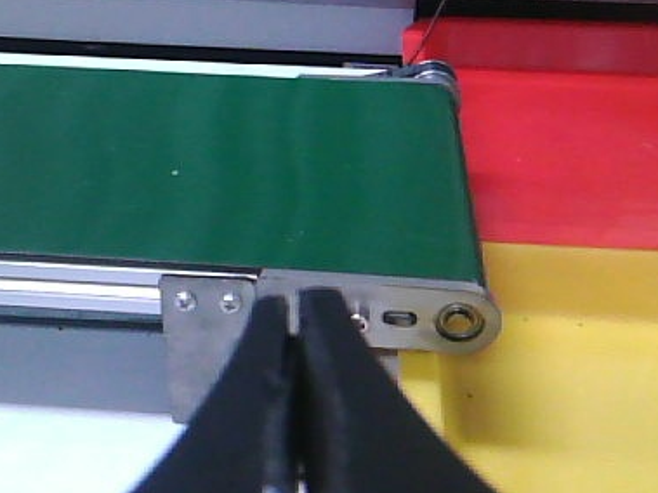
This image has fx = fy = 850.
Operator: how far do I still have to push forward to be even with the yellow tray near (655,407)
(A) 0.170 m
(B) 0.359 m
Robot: A
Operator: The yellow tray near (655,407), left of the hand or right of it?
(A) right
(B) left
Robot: A
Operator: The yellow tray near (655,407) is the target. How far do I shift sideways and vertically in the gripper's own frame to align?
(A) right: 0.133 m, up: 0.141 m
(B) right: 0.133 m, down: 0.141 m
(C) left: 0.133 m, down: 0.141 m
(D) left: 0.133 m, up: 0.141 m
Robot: B
